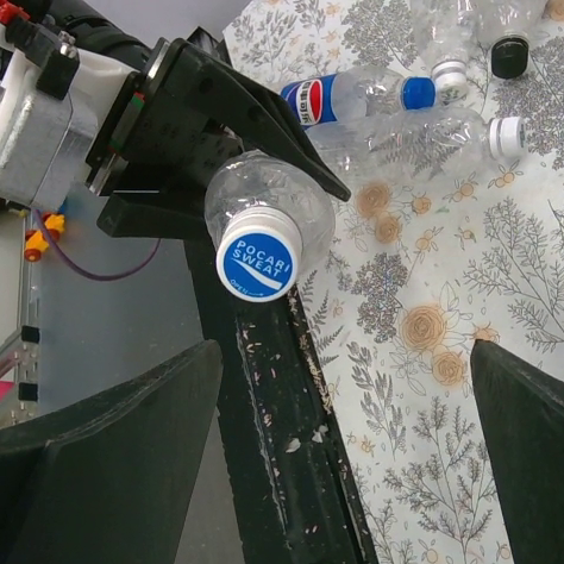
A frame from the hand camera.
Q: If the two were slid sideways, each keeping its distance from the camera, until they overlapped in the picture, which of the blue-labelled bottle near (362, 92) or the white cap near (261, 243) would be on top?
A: the white cap
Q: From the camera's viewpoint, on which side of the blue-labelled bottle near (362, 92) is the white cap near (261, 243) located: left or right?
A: left
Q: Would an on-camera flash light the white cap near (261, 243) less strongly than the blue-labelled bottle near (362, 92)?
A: no
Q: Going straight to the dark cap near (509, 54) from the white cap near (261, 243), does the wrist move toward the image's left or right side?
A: right
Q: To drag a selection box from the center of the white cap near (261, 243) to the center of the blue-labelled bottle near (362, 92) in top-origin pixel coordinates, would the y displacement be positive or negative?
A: negative
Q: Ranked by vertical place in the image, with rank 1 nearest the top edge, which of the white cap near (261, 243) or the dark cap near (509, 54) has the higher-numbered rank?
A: the white cap
